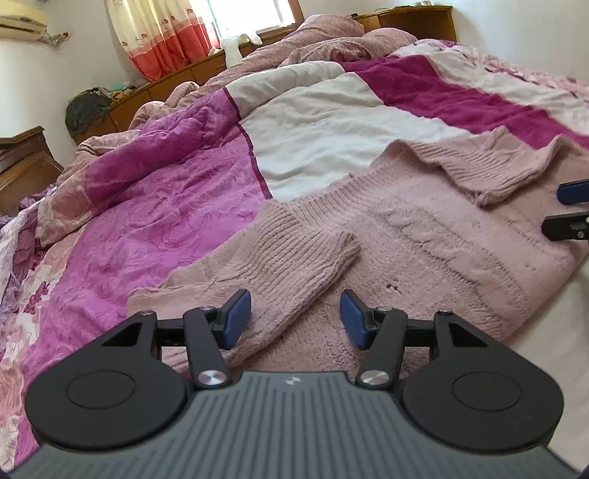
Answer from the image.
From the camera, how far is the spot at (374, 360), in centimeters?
6.8 cm.

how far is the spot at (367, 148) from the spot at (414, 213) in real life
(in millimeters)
182 mm.

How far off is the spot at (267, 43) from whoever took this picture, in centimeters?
187.8 cm.

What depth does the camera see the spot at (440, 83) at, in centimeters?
46.8 cm.

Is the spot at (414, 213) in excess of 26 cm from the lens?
No.

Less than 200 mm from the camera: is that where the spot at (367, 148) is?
No.

